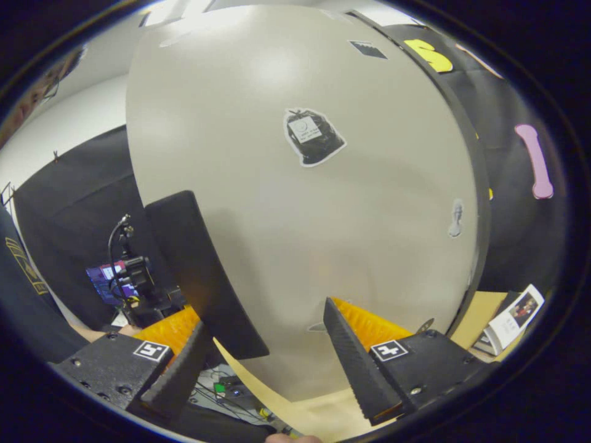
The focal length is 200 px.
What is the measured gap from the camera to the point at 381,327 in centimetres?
9.5

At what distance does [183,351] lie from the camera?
0.212 ft

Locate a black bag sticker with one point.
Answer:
(313,137)

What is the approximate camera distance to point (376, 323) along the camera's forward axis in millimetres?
100

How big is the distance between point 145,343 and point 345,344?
0.346 ft

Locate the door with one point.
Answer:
[306,215]

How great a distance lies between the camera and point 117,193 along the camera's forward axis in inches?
31.89

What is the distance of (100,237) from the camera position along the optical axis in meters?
0.712

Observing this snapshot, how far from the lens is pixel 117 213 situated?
0.809 metres

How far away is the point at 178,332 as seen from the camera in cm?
8.1

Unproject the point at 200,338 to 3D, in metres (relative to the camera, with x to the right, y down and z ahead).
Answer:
(-0.053, 0.078, 0.086)

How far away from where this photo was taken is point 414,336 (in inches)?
2.87

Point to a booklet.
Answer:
[510, 323]

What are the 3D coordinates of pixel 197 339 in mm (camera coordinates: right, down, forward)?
(-52, 75, 81)
